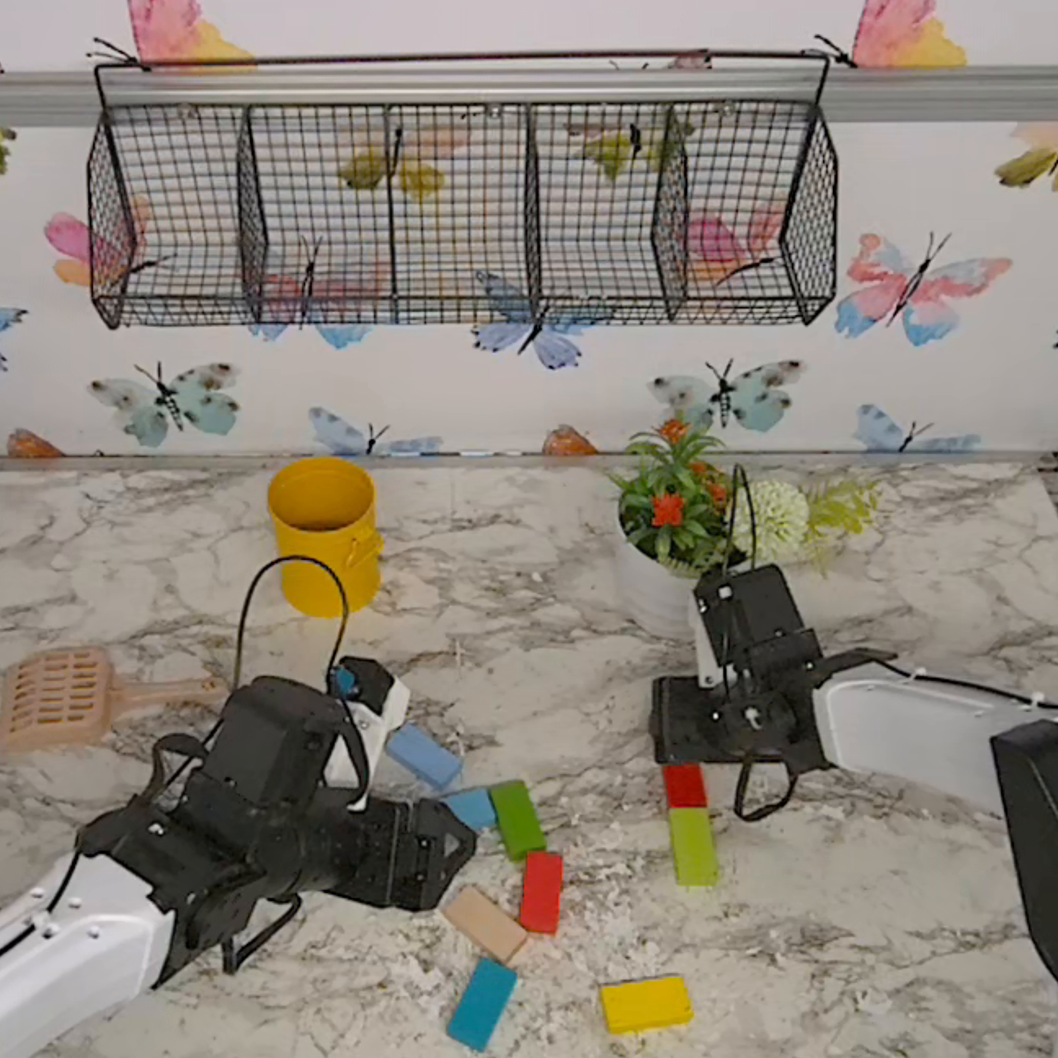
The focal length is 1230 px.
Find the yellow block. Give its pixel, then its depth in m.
(629, 1006), 0.883 m
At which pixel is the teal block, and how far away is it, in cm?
(480, 1006), 89.0 cm
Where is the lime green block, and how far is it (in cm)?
(693, 826), 97.6 cm
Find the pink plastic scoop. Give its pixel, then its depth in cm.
(53, 697), 103.7 cm
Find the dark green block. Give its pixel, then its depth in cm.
(520, 833), 97.6 cm
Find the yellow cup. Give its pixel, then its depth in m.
(328, 523), 1.040 m
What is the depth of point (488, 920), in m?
0.928
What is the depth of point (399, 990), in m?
0.895
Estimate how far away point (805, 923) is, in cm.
93.2
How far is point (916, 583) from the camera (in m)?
1.142
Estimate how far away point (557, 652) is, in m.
1.097
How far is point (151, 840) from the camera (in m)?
0.626
